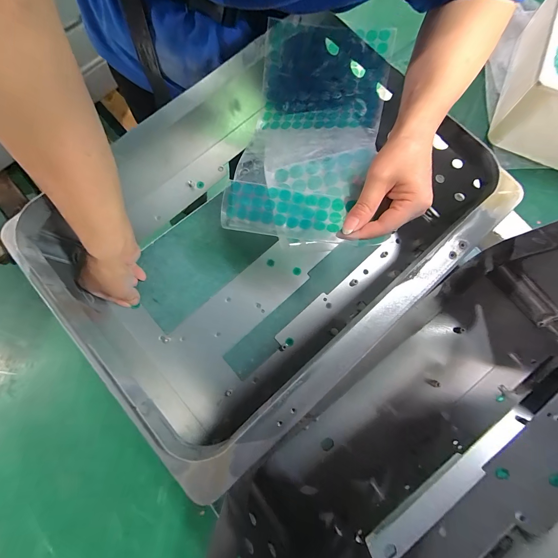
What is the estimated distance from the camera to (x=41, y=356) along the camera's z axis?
1075 millimetres

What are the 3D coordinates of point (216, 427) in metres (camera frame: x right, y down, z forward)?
(-0.081, 0.189, 0.353)

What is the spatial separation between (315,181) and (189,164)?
0.24m

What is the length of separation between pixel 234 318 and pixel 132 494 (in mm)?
1064

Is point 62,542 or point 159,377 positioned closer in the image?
point 159,377

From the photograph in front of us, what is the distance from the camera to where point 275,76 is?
313mm

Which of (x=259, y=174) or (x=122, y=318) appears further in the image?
(x=122, y=318)

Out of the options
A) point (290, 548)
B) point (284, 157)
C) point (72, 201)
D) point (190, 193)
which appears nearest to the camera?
point (72, 201)

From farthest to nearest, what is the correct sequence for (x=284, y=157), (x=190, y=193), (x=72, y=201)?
(x=190, y=193), (x=284, y=157), (x=72, y=201)

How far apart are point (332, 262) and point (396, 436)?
0.24 m

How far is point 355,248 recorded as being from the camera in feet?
1.28

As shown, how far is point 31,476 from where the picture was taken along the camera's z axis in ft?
3.28

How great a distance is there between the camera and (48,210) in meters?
0.28

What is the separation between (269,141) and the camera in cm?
30.7

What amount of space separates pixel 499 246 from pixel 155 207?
0.47 m

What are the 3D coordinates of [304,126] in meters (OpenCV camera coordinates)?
(0.029, -0.175, 0.304)

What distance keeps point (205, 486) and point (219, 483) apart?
0.47 inches

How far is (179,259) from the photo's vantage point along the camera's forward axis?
1.290ft

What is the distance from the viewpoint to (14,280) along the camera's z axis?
1.16 meters

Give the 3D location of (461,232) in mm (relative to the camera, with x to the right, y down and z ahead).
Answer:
(193, -50, 285)

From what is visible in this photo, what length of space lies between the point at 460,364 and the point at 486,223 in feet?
0.65

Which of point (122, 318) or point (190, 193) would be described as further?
point (190, 193)

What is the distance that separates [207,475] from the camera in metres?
0.25
